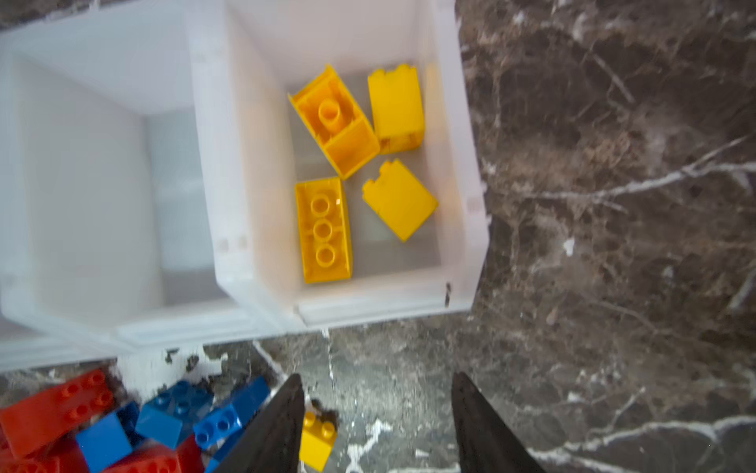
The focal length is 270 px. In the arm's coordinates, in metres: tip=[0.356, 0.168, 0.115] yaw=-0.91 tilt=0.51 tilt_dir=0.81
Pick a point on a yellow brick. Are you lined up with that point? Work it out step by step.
Yellow brick: pixel (403, 202)
Going straight down, the gripper lands at: (388, 315)
Error right in the image: about 0.011 m
Error up in the image: about 0.074 m
Image right, in the arm's axes = (cos(yaw), sin(yaw)) = (cos(-0.91), sin(-0.91)) = (0.614, -0.790)
Image up, in the arm's axes = (-sin(yaw), cos(yaw)) = (0.790, 0.614)
Move = error right * image right + error up * image up = 0.011 * (0.614, -0.790) + 0.074 * (0.790, 0.614) = (0.065, 0.037) m
New position = tip + move = (0.356, 0.168) + (0.065, 0.037) = (0.421, 0.205) m
Distance to move = sqrt(0.065^2 + 0.037^2) = 0.075 m
Lined up (within 0.02 m)? 0.075 >= 0.02, so no
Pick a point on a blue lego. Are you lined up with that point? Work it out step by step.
Blue lego: pixel (229, 418)
Going straight down, the gripper lands at: (388, 315)
Error right in the image: about -0.100 m
Error up in the image: about -0.055 m
Image right, in the arm's axes = (cos(yaw), sin(yaw)) = (cos(-0.91), sin(-0.91)) = (0.614, -0.790)
Image up, in the arm's axes = (-sin(yaw), cos(yaw)) = (0.790, 0.614)
Move = error right * image right + error up * image up = -0.100 * (0.614, -0.790) + (-0.055) * (0.790, 0.614) = (-0.105, 0.045) m
New position = tip + move = (0.356, 0.168) + (-0.105, 0.045) = (0.251, 0.213) m
Distance to move = sqrt((-0.105)^2 + 0.045^2) = 0.114 m
Lined up (within 0.02 m)? 0.114 >= 0.02, so no
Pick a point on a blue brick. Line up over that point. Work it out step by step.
Blue brick: pixel (169, 416)
Going straight down, the gripper lands at: (388, 315)
Error right in the image: about -0.148 m
Error up in the image: about -0.061 m
Image right, in the arm's axes = (cos(yaw), sin(yaw)) = (cos(-0.91), sin(-0.91)) = (0.614, -0.790)
Image up, in the arm's axes = (-sin(yaw), cos(yaw)) = (0.790, 0.614)
Move = error right * image right + error up * image up = -0.148 * (0.614, -0.790) + (-0.061) * (0.790, 0.614) = (-0.139, 0.079) m
New position = tip + move = (0.356, 0.168) + (-0.139, 0.079) = (0.217, 0.247) m
Distance to move = sqrt((-0.139)^2 + 0.079^2) = 0.160 m
Already lined up (within 0.02 m)? 0.160 >= 0.02, so no
